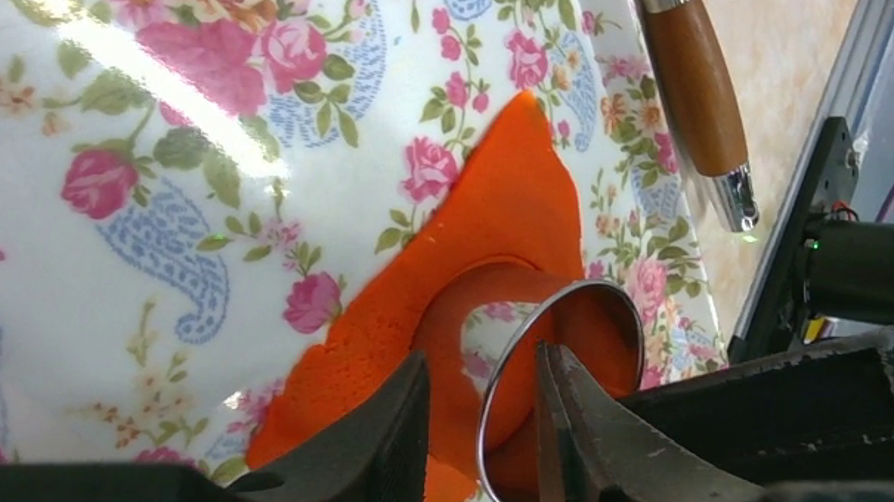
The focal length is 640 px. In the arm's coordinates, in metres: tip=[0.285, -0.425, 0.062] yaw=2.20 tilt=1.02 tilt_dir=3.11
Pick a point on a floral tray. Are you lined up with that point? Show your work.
Floral tray: at (178, 108)
Going straight down, the gripper lands at: (387, 334)
Error right in the image ≈ -0.053 m
Error up in the image ≈ 0.056 m
Image right, in the arm's axes = (cos(yaw), sin(yaw)) = (cos(2.20), sin(2.20)) = (-0.589, 0.808)
Image up, in the arm's axes = (-sin(yaw), cos(yaw)) = (-0.808, -0.589)
Move = error right × image right + error up × image up = -0.053 × (-0.589, 0.808) + 0.056 × (-0.808, -0.589) = (-0.014, -0.076) m
New position = tip + move = (0.285, -0.425) + (-0.014, -0.076) = (0.271, -0.501) m
Length of the move = √((-0.014)² + (-0.076)²) = 0.077 m
Lined up (within 0.02 m)? 0.077 ≥ 0.02, so no
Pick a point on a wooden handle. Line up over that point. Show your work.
Wooden handle: at (695, 83)
Going straight down, the gripper lands at: (387, 334)
Error right in the image ≈ 0.141 m
Error up in the image ≈ 0.084 m
Image right, in the arm's axes = (cos(yaw), sin(yaw)) = (cos(2.20), sin(2.20)) = (-0.589, 0.808)
Image up, in the arm's axes = (-sin(yaw), cos(yaw)) = (-0.808, -0.589)
Move = error right × image right + error up × image up = 0.141 × (-0.589, 0.808) + 0.084 × (-0.808, -0.589) = (-0.151, 0.064) m
New position = tip + move = (0.285, -0.425) + (-0.151, 0.064) = (0.134, -0.361) m
Length of the move = √((-0.151)² + 0.064²) = 0.164 m
Lined up before moving (within 0.02 m)? 0.164 ≥ 0.02, so no
